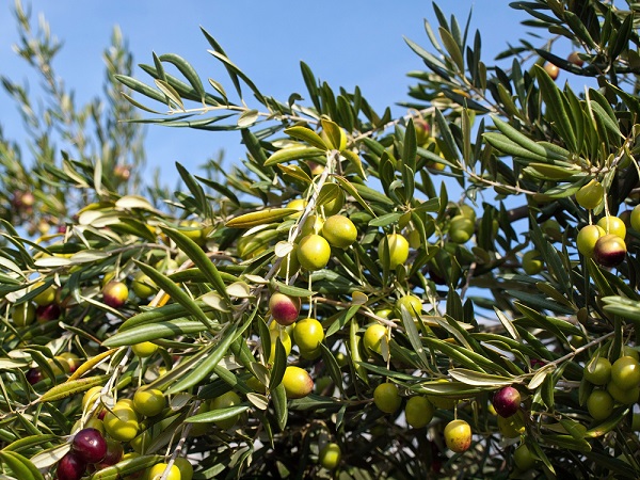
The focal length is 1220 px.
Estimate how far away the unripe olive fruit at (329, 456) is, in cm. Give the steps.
Endpoints: (330, 442), (330, 470)
Physical size ~ 2.0 cm
Size in pixels = 470 - 442 = 28 px
Depth = focal length * physical size / size in pixels = 1220 * 2.0 / 28 = 87.1 cm
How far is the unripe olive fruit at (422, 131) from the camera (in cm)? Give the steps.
Endpoints: (418, 116), (423, 144)
Physical size ~ 2.4 cm
Size in pixels = sqrt((423 - 418)**2 + (144 - 116)**2) = 28 px
Depth = focal length * physical size / size in pixels = 1220 * 2.4 / 28 = 104.6 cm
